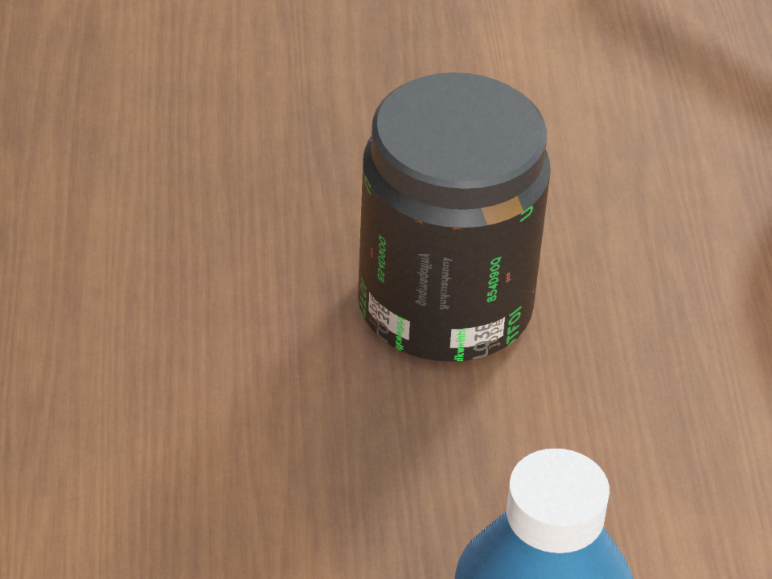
Point (454, 182) sits 809 mm from the camera.
From the look of it, the jar at pixel (452, 216) is 820 mm from the camera.
Comparing point (741, 492) with point (71, 22), the object at greater depth is point (71, 22).
Point (553, 342) appears at a camera distance of 894 mm.
In camera coordinates, point (483, 64) has a depth of 1023 mm.
